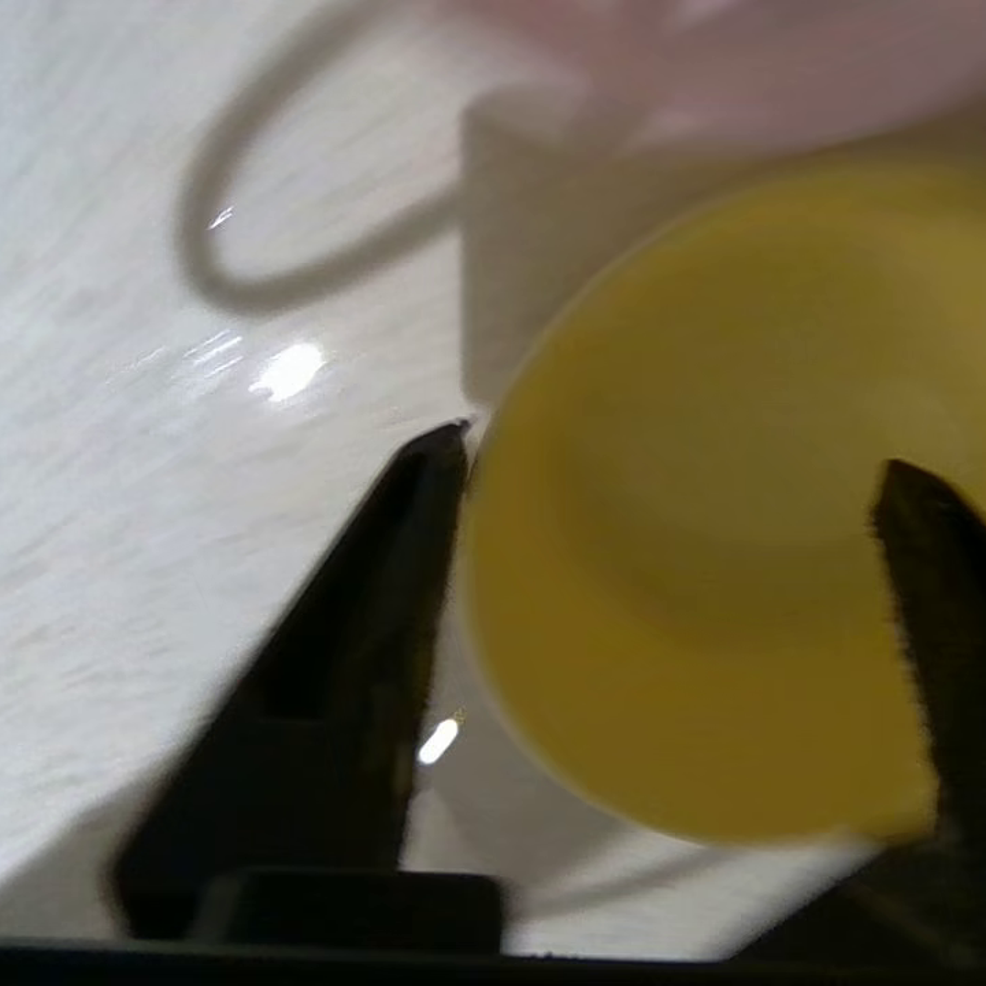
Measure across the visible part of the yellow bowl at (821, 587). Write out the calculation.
Physical size ≈ 12.4 cm
Edge pixels: (810, 171), (829, 832)
Size in the image = √((829 − 810)² + (832 − 171)²) = 661 px
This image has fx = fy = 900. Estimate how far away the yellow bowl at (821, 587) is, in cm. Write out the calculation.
Depth = focal length × physical size / size in the image = 900 × 12.4 / 661 = 16.9 cm
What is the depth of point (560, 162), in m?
0.162
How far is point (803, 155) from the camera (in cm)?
16.7
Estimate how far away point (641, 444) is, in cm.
18.7
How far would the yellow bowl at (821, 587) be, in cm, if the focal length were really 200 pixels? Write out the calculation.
Depth = focal length × physical size / size in the image = 200 × 12.4 / 661 = 3.8 cm
